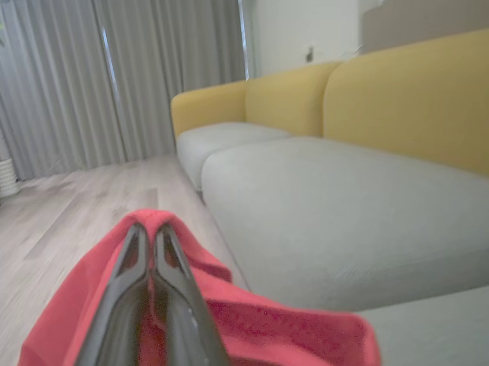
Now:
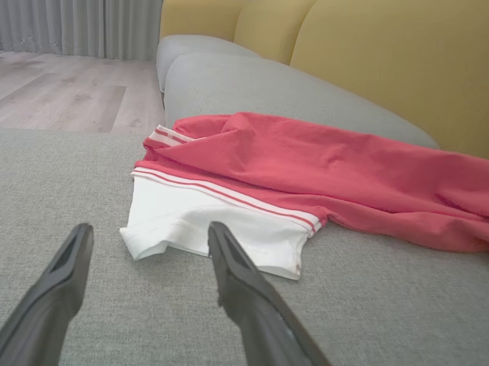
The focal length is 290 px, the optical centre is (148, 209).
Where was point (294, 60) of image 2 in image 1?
[328, 131]
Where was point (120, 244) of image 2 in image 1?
out of view
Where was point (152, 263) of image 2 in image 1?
out of view
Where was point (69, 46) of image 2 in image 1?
[93, 159]
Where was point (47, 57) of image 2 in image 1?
[75, 175]
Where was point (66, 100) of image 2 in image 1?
[105, 219]
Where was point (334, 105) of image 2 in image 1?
[441, 197]
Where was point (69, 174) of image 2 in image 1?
out of view
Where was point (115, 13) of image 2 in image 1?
[128, 122]
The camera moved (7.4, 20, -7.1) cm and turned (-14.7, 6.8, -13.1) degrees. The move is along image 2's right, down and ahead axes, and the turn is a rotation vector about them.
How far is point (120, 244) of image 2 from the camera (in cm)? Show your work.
Match in image 1: out of view, so can't triangulate
Depth ≈ 20.4 cm
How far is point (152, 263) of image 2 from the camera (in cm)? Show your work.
Match in image 1: out of view, so can't triangulate
Depth ≈ 19.2 cm
